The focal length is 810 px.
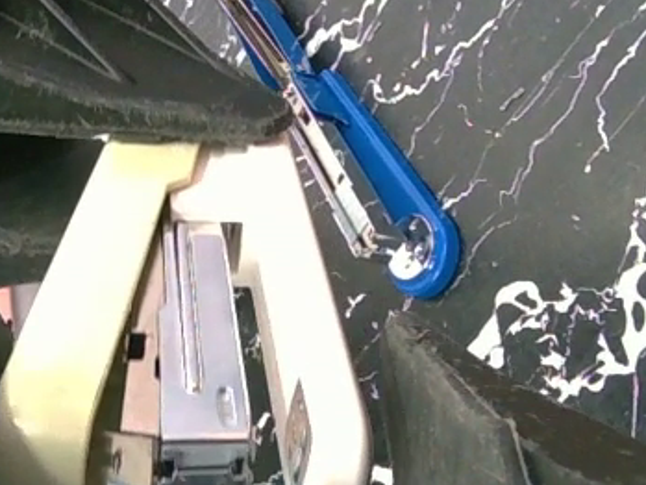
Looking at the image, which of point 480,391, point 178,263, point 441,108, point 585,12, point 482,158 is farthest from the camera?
point 441,108

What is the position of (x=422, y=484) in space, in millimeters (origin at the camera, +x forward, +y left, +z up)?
(112, -13, -33)

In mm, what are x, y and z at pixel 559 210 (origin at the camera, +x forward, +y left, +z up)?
(300, -84, 12)

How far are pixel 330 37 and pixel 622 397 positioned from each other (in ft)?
0.85

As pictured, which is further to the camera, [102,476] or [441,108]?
[441,108]

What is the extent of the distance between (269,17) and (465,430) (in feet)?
1.36

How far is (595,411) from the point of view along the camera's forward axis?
27.4 centimetres

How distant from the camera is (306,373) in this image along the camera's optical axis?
128 millimetres

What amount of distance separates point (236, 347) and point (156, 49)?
8.0 cm

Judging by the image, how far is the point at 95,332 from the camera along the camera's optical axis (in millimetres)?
125

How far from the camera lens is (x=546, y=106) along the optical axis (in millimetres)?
313

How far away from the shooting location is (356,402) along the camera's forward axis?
0.12 metres

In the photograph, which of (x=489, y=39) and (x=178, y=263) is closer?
(x=178, y=263)

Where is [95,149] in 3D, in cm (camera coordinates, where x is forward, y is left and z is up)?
(21.4, 6.2, 2.6)

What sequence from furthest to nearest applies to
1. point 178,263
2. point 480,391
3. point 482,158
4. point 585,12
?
point 482,158 → point 585,12 → point 178,263 → point 480,391

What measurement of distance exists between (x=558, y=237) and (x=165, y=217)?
0.18 m

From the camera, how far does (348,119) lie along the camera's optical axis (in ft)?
1.33

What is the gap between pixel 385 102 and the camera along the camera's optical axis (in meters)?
0.40

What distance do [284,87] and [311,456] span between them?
1.106 ft

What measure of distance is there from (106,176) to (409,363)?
7.4 centimetres

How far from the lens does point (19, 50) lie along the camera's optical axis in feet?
0.56

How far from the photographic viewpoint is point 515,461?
0.08 meters

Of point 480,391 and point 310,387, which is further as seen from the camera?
point 310,387
